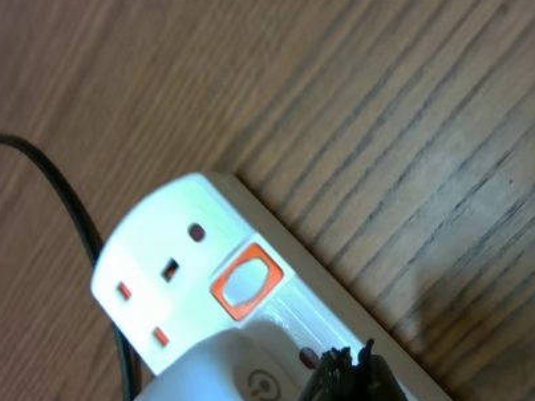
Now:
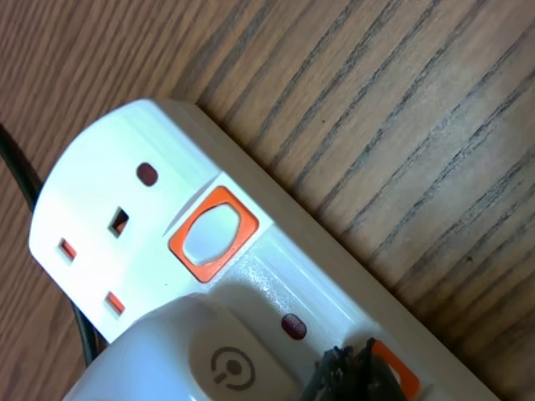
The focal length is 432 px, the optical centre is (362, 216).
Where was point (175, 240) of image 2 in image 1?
[216, 286]
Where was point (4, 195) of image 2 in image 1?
[65, 243]
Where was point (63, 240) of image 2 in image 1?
[120, 283]
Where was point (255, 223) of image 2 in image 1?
[281, 273]
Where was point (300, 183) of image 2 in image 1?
[317, 242]
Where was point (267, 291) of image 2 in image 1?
[289, 328]
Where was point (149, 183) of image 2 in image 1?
[198, 240]
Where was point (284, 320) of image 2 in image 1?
[302, 353]
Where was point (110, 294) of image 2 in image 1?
[157, 329]
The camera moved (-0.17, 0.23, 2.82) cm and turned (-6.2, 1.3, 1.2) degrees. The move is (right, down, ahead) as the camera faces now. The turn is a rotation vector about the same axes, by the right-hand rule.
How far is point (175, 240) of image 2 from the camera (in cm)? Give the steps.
In image 1: (216, 286)
Lens distortion: small
Without the rotation = (216, 286) rotated by (6.2, -1.3, -1.2) degrees = (208, 242)
Parallax in x = 208 - 175 = 33 px
Pixels from centre = 208 - 362 = -154 px
Depth = (focal length * move right - pixels from centre * move ahead) / parallax = (432 * (-0.17) - (-154) * 2.82) / 33 = (-73.44 - (-434.28)) / 33 = 360.84 / 33 = 10.9 cm
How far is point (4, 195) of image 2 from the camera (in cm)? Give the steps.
In image 1: (65, 243)
Lens distortion: small
Without the rotation = (65, 243) rotated by (6.2, -1.3, -1.2) degrees = (51, 203)
Parallax in x = 51 - 4 = 47 px
Pixels from centre = 51 - 362 = -311 px
Depth = (focal length * move right - pixels from centre * move ahead) / parallax = (432 * (-0.17) - (-311) * 2.82) / 47 = (-73.44 - (-877.02)) / 47 = 803.58 / 47 = 17.1 cm
